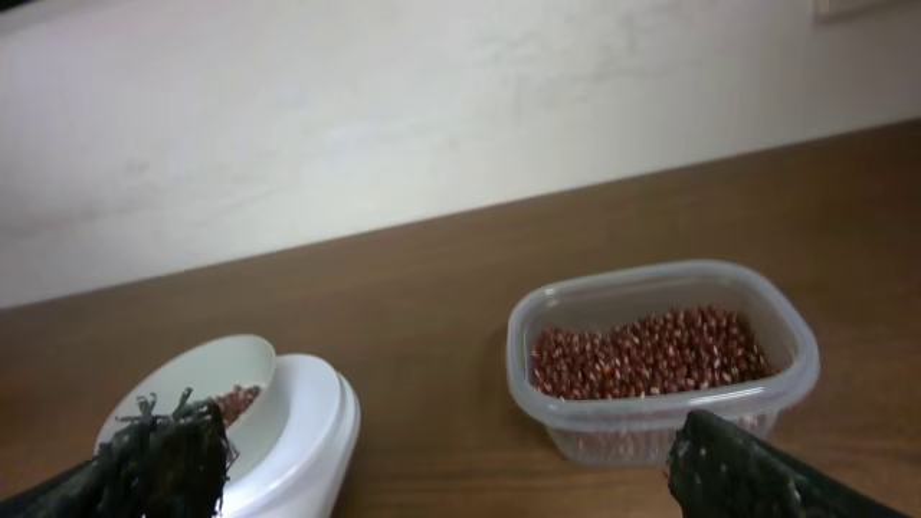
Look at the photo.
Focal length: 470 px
Input: fingers -> the bowl at (609, 432): lateral, vertical, depth?
A. right by 77 millimeters / up by 108 millimeters / forward by 108 millimeters B. right by 77 millimeters / down by 108 millimeters / forward by 108 millimeters C. left by 77 millimeters / down by 108 millimeters / forward by 108 millimeters D. left by 77 millimeters / up by 108 millimeters / forward by 108 millimeters
Output: B
